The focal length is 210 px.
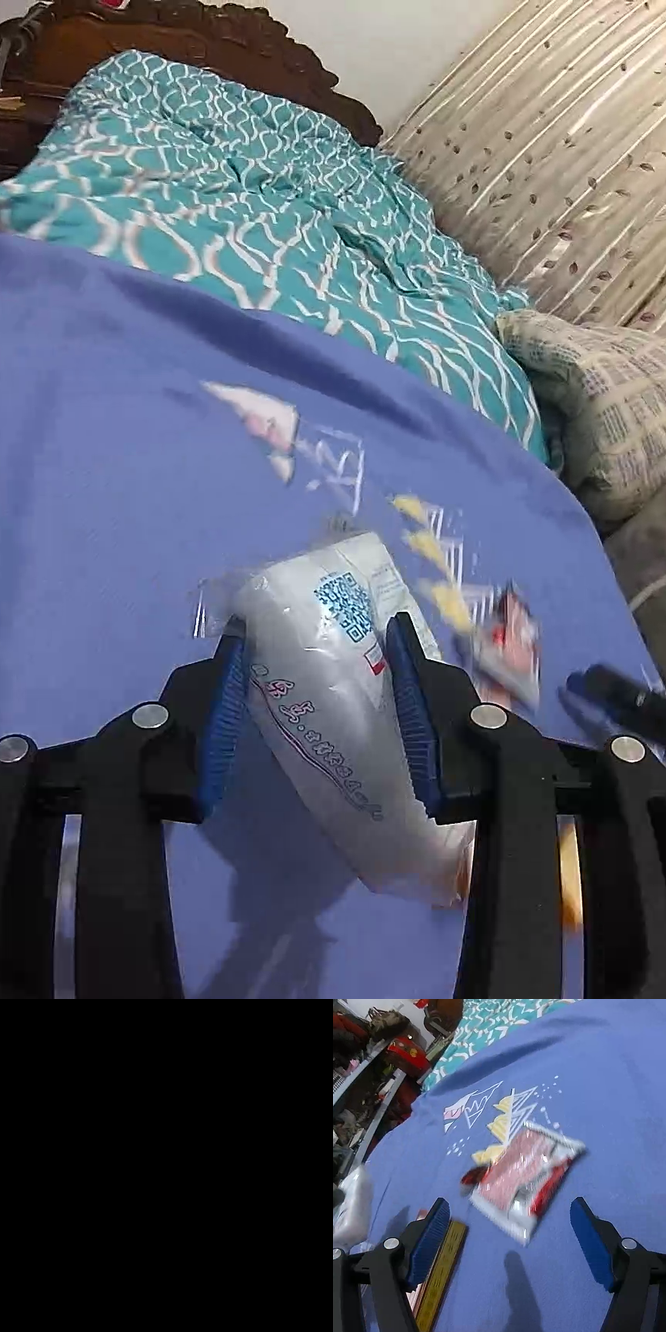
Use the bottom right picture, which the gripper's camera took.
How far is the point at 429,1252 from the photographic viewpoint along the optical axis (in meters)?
0.085

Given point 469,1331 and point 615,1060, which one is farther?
point 615,1060

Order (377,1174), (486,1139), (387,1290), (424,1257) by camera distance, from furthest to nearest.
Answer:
(377,1174) → (486,1139) → (424,1257) → (387,1290)

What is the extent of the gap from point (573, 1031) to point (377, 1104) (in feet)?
5.096

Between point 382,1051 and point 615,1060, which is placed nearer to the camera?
point 615,1060

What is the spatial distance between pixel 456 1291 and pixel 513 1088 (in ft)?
0.848

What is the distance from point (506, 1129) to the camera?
0.239 meters

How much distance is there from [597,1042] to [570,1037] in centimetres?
5.9

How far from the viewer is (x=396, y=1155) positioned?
1.516 ft

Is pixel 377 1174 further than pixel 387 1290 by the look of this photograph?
Yes

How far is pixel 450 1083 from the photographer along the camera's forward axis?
445 millimetres

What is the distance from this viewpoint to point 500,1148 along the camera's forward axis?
0.226m

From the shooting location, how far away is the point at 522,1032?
332 mm

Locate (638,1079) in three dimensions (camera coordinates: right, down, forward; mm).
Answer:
(125, -76, 149)

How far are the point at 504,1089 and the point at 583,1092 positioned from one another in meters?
0.141

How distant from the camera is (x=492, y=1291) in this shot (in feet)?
0.469

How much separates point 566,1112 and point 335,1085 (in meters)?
1.703

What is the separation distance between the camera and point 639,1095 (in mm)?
142

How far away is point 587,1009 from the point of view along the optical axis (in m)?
0.248

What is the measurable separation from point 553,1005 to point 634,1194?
418 millimetres

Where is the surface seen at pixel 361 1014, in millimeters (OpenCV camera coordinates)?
(-1526, -1575, 1458)

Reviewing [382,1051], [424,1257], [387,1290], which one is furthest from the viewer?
[382,1051]

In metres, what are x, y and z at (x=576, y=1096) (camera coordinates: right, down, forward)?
(0.076, -0.068, 0.193)
